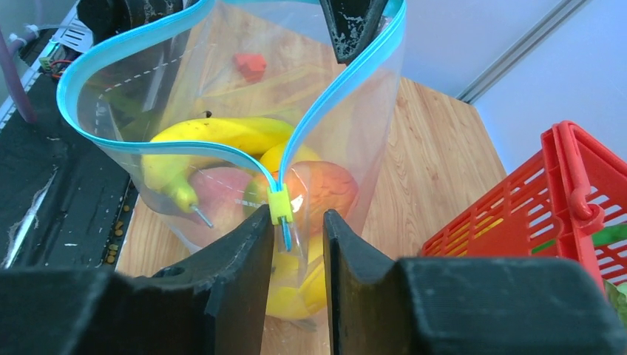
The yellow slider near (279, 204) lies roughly 2.2 centimetres from the fingertips.
